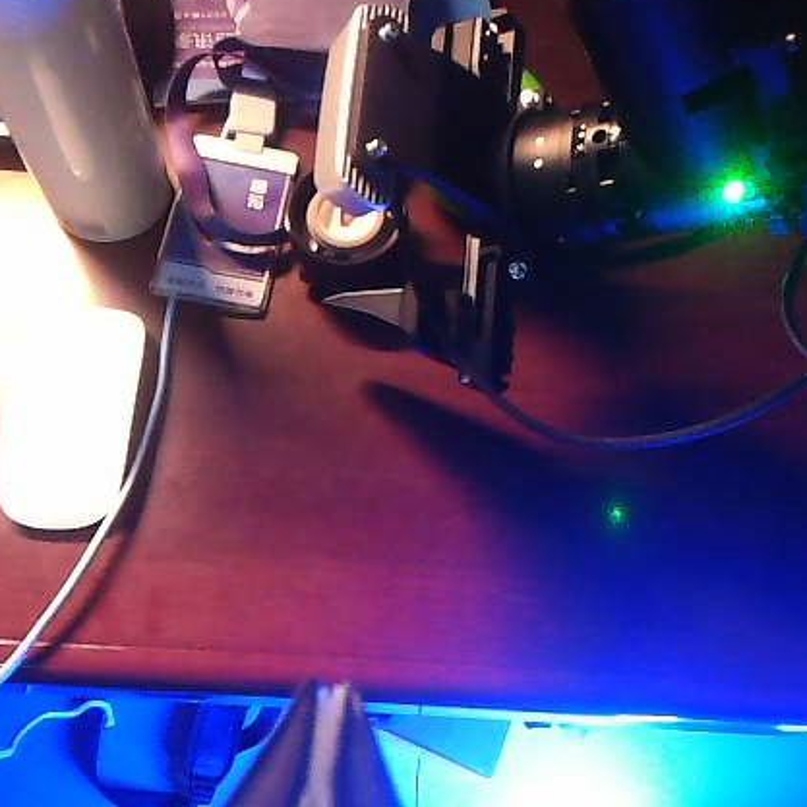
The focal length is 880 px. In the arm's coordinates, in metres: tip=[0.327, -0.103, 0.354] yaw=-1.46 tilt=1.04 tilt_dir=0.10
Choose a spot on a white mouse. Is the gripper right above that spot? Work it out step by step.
White mouse: at (64, 428)
Going straight down, the gripper lands: below the image
Offset right in the image ≈ -0.151 m
Offset up in the image ≈ 0.159 m
Image right, in the arm's axes = (cos(yaw), sin(yaw)) = (cos(-1.46), sin(-1.46)) = (0.111, -0.994)
Image up, in the arm's axes = (-sin(yaw), cos(yaw)) = (0.994, 0.111)
Move = offset right · image right + offset up · image up = -0.151 · (0.111, -0.994) + 0.159 · (0.994, 0.111) = (0.141, 0.168) m
Target = tip + move = (0.327, -0.103) + (0.141, 0.168) = (0.468, 0.065) m
Distance to move = √(0.141² + 0.168²) = 0.219 m
Lined up (within 0.02 m)? 0.219 ≥ 0.02, so no
